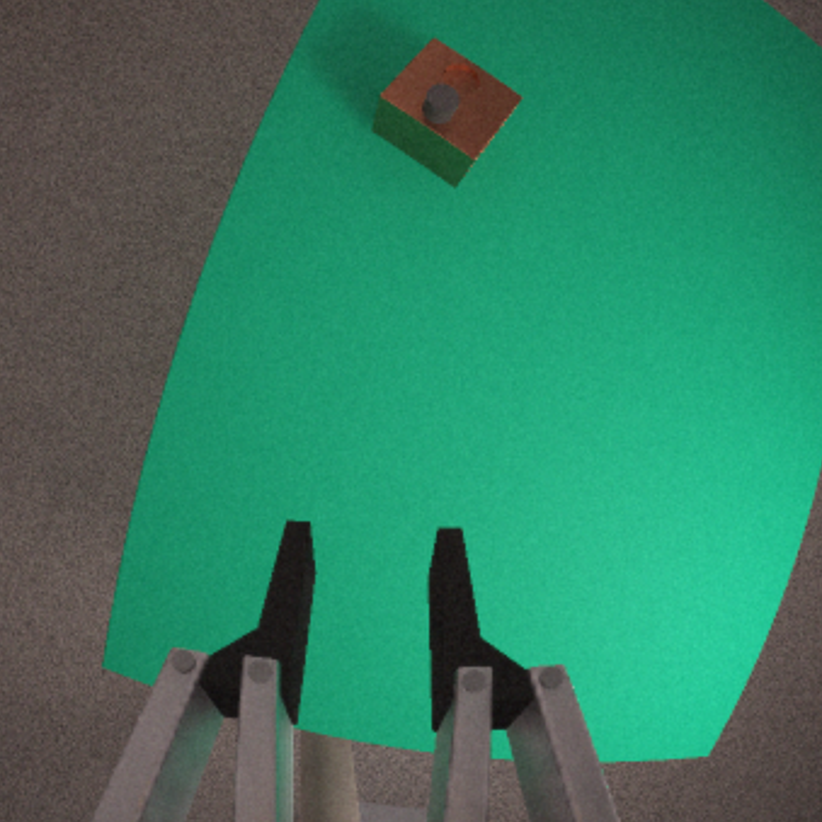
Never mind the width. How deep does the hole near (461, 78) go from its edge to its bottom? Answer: about 8 mm
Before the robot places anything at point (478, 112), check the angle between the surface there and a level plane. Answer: about 0 degrees
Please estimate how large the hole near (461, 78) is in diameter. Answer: about 33 mm
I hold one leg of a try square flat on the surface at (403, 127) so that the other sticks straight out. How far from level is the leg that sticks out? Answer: about 1 degree
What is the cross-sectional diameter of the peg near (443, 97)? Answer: about 26 mm
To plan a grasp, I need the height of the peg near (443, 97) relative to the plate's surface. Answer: about 22 mm
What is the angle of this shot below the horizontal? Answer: about 80 degrees
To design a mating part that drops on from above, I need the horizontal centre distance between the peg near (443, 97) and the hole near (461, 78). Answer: about 42 mm
